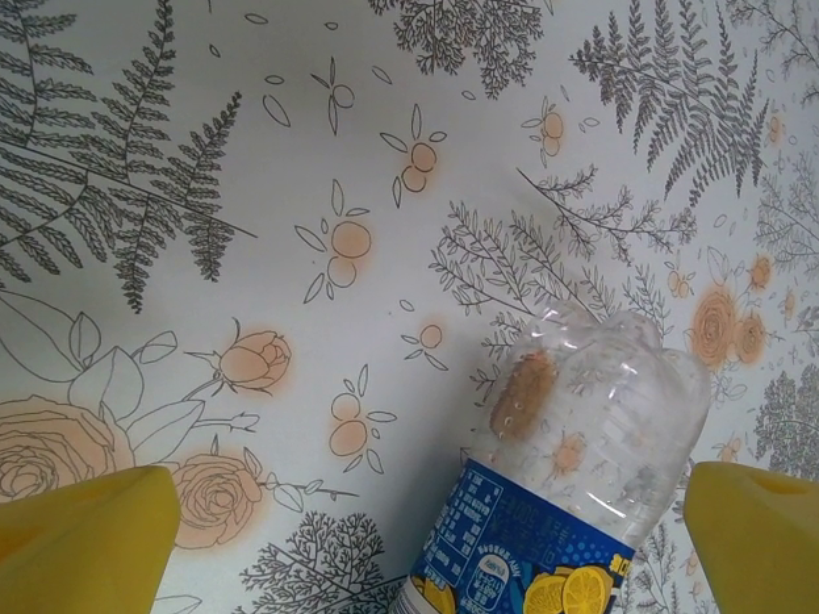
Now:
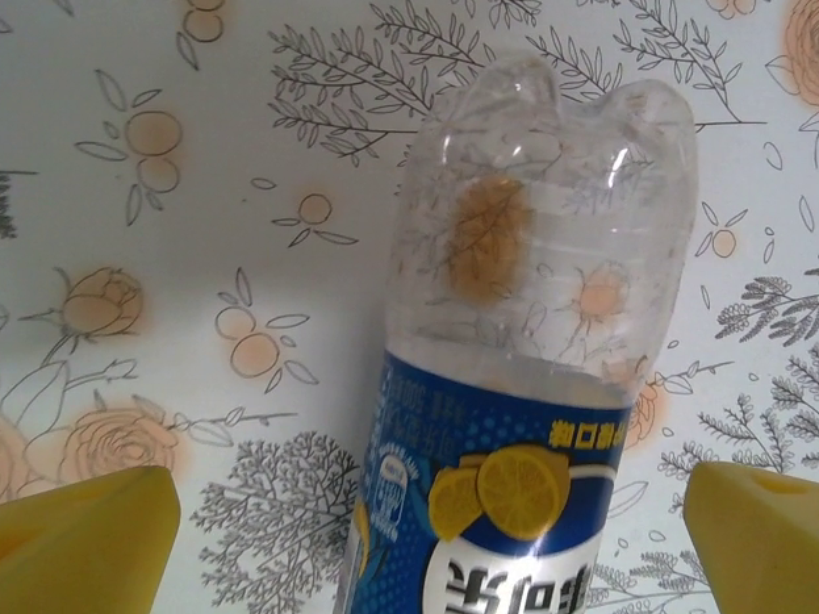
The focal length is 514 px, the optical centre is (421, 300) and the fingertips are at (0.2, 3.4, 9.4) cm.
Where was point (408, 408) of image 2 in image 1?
[518, 522]
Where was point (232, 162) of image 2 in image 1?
[393, 282]
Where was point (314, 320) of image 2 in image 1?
[399, 421]
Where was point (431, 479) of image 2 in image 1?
[531, 579]
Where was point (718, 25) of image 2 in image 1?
[669, 299]
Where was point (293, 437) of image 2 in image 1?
[348, 515]
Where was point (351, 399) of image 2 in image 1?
[400, 492]
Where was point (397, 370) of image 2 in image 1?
[510, 490]
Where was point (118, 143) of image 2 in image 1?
[324, 238]
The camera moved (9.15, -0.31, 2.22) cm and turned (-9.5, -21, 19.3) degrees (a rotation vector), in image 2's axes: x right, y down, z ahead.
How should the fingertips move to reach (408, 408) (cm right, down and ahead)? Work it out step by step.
Match in image 1: (518, 522)
Lens distortion: small
Corrected for the turn = (518, 522) rotated by (9.5, 21, -19.3) degrees = (790, 374)
Shift in x = 790 - 408 = 382 px
Pixels from centre = 790 - 421 = 369 px
Depth = (focal length · move right - pixels from centre · move ahead) / shift = (514 · 9.15 - 369 · 2.22) / 382 = (4703.1 - 819.18) / 382 = 3883.92 / 382 = 10.2 cm
Right of the camera = (x - centre x) · depth / focal length = (408 - 421) · 10.2 / 514 = -0.3 cm
Down from the camera = (y - centre y) · depth / focal length = (408 - 300) · 10.2 / 514 = 2.1 cm
From the fingertips = (right, down, depth) - fingertips = (-0.3, 2.1, 10.2) - (0.2, 3.4, 9.4) = (-0.5, -1.3, 0.8) cm
Would closing now pinch that exact spot? maybe
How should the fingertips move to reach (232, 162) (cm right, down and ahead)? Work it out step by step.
Match in image 1: (393, 282)
Lens distortion: small
Corrected for the turn = (393, 282) rotated by (9.5, 21, -19.3) degrees = (565, 171)
Shift in x = 565 - 232 = 333 px
Pixels from centre = 565 - 421 = 144 px
Depth = (focal length · move right - pixels from centre · move ahead) / shift = (514 · 9.15 - 144 · 2.22) / 333 = (4703.1 - 319.68) / 333 = 4383.42 / 333 = 13.2 cm
Right of the camera = (x - centre x) · depth / focal length = (232 - 421) · 13.2 / 514 = -4.9 cm
Down from the camera = (y - centre y) · depth / focal length = (162 - 300) · 13.2 / 514 = -3.5 cm
From the fingertips = (right, down, depth) - fingertips = (-4.9, -3.5, 13.2) - (0.2, 3.4, 9.4) = (-5.1, -6.9, 3.8) cm
Would closing now pinch that exact spot? no
